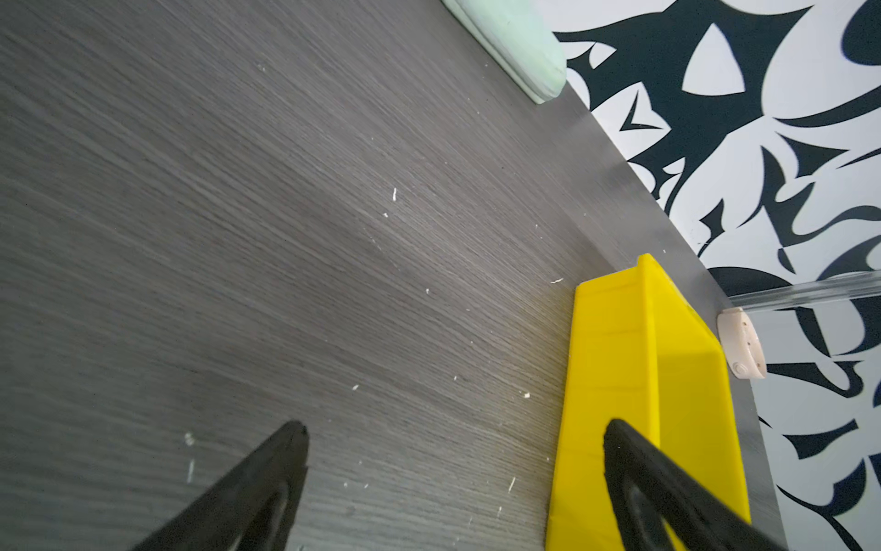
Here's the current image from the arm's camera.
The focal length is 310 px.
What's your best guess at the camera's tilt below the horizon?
50 deg

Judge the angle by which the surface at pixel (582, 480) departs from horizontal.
83 deg

